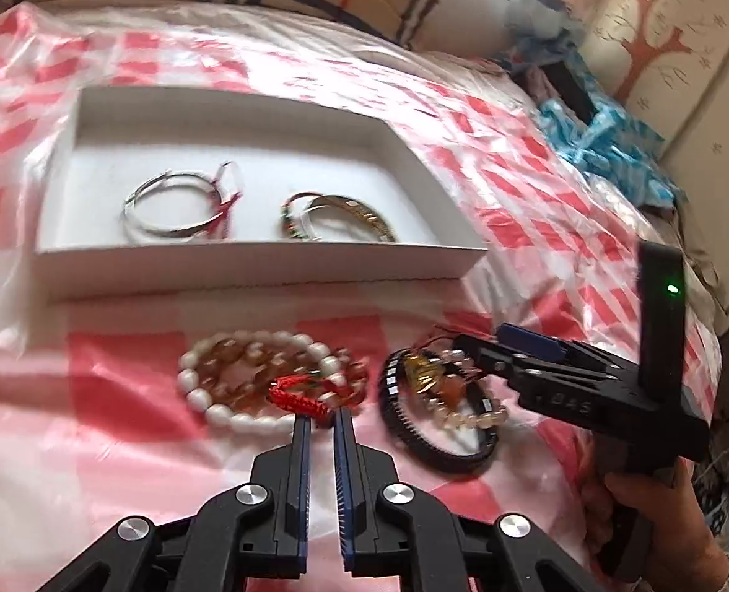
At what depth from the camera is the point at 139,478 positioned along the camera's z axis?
105mm

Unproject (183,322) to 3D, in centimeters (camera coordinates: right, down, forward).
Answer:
(-8.5, 1.2, 16.4)

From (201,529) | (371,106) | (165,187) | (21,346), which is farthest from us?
(371,106)

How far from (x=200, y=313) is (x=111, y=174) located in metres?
0.127

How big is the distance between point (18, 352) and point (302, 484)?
5.13 inches

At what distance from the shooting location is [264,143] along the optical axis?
295mm

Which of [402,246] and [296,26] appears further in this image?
[296,26]

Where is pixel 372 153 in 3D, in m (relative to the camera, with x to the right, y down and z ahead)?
(0.011, -0.144, 0.370)

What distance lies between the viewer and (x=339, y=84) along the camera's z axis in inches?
20.28

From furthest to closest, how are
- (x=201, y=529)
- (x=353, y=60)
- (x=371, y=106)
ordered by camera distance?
(x=353, y=60), (x=371, y=106), (x=201, y=529)

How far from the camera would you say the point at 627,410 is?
0.480 feet

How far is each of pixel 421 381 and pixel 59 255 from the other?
0.187 meters

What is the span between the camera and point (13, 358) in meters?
0.103

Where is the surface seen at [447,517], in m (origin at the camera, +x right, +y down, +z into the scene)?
(0.018, 0.044, 0.067)

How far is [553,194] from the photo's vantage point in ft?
1.911

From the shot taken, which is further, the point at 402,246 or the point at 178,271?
the point at 402,246

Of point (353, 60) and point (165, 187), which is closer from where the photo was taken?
point (165, 187)

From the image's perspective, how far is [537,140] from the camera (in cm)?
78.8

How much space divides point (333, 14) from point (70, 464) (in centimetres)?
103.3

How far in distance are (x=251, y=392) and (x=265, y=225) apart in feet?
0.389

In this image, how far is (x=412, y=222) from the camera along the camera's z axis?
0.322 meters

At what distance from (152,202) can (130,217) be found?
0.020m

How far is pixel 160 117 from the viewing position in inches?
9.76
